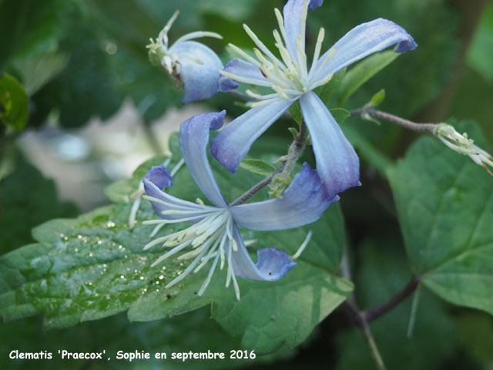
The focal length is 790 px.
Query: Could you estimate how far the flower stamen cluster located at (199, 240) is from the camera, in centimetres? Reply in plain English.
Result: It's roughly 14.7 cm from the lens.
Query: What's the range from the camera to the blue petal located at (287, 206), in centimetres? Reply in plain English.
Result: The blue petal located at (287, 206) sits about 14.0 cm away.
Query: Any idea how far the clematis flower located at (226, 217) is from the small green leaflet located at (363, 74), in centimetres? Reply in plain English.
Result: Roughly 4.6 cm in a straight line.
Query: Could you check which is nearer to the camera, the clematis flower located at (226, 217) or the spot at (486, 247)? Reply in plain English.
Result: That would be the clematis flower located at (226, 217).
Query: Depth to the spot at (268, 264), please. Use centimetres. Reply in plain English.
Result: It's 14.9 cm away.
Query: Is the spot at (256, 213) or is the small green leaflet located at (363, 74) the farther one from the camera? Reply in plain English.
Result: the small green leaflet located at (363, 74)
